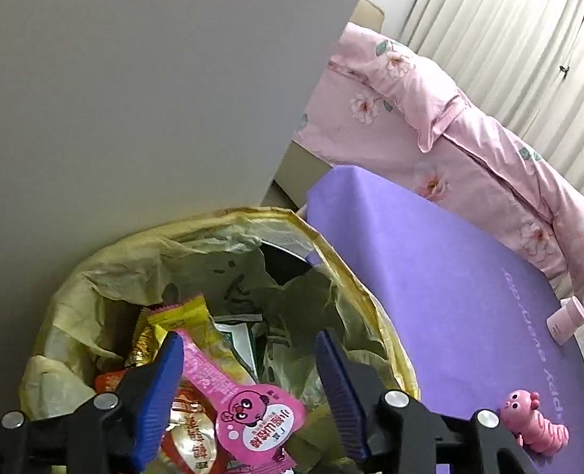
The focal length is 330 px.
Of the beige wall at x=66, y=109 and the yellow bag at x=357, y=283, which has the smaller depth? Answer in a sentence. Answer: The closer one is the beige wall.
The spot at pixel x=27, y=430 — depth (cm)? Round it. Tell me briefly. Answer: Roughly 5 centimetres from the viewpoint.
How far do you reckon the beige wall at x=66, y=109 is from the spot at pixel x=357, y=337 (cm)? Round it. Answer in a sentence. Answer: That's roughly 21 centimetres.
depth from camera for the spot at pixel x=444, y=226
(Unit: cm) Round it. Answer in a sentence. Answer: It's roughly 44 centimetres from the lens.
